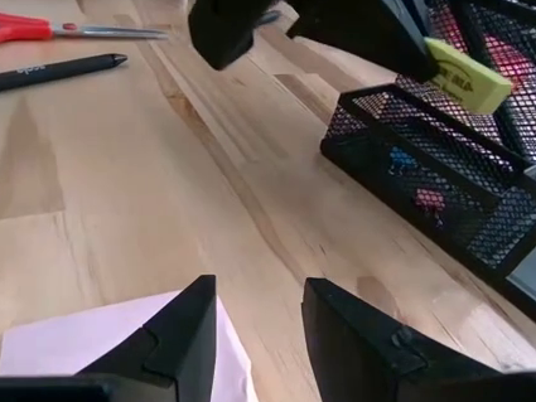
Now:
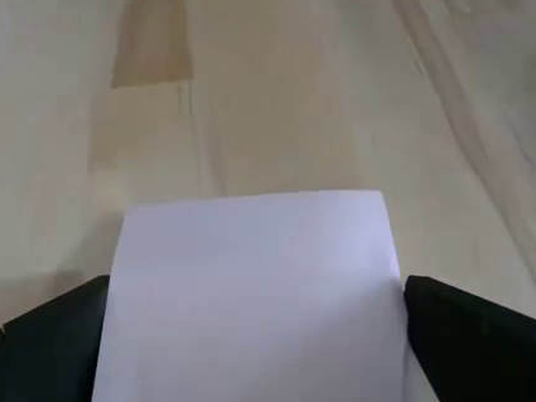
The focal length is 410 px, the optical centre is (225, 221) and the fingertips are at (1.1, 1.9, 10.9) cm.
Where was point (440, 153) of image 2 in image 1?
[255, 247]
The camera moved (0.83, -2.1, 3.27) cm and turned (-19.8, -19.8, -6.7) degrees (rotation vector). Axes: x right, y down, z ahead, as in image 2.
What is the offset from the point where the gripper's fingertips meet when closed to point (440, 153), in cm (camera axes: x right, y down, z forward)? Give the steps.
Match in image 1: (255, 247)
Lens distortion: small
With the camera's turn undone = (255, 247) rotated by (19.8, 19.8, 6.7) degrees = (418, 110)
Parallax in y = 110 - 153 = -43 px
Pixels from centre = 110 - 221 = -111 px
Depth = (focal length * move down - pixels from centre * move ahead) / parallax = (410 * (-2.1) - (-111) * 3.27) / (-43) = (-861 - (-362.97)) / (-43) = -498.03 / (-43) = 11.6 cm
Right of the camera = (x - centre x) * depth / focal length = (440 - 225) * 11.6 / 410 = 6.1 cm
Down from the camera = (y - centre y) * depth / focal length = (153 - 221) * 11.6 / 410 = -1.9 cm
From the fingertips = (right, down, depth) - fingertips = (6.1, -1.9, 11.6) - (1.1, 1.9, 10.9) = (5.0, -3.8, 0.7) cm
Is that point where the fingertips would close? no
